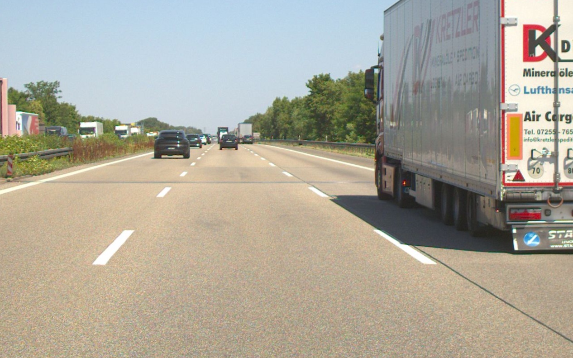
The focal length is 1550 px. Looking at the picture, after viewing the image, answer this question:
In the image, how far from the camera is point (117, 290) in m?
14.9

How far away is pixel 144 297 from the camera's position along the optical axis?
14314 mm

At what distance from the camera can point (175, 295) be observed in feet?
47.6

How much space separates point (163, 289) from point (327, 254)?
4424 mm

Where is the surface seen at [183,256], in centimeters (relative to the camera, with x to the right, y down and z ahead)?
(-125, 94, 1890)

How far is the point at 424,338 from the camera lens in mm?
11671

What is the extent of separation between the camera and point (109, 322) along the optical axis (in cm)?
1236

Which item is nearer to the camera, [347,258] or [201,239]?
[347,258]

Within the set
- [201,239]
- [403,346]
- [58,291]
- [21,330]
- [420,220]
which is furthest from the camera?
[420,220]

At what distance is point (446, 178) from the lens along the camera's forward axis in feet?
84.3

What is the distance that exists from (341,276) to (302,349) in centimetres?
532

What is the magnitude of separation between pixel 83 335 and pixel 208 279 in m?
4.37

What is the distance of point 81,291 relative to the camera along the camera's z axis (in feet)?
48.9

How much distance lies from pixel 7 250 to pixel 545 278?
7.00 meters

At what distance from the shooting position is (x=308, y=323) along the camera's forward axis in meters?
12.5

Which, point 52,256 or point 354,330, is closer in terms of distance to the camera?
point 354,330

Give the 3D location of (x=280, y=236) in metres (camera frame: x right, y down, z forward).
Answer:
(-0.09, 0.81, 21.87)

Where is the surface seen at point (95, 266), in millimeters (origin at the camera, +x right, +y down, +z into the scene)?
(-2146, 979, 17372)

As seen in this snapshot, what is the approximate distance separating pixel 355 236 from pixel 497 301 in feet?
25.8

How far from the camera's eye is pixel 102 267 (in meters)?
17.3

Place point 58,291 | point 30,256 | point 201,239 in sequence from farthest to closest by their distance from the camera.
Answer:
1. point 201,239
2. point 30,256
3. point 58,291

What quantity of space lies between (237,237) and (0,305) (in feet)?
27.9

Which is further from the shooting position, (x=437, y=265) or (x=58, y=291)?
(x=437, y=265)
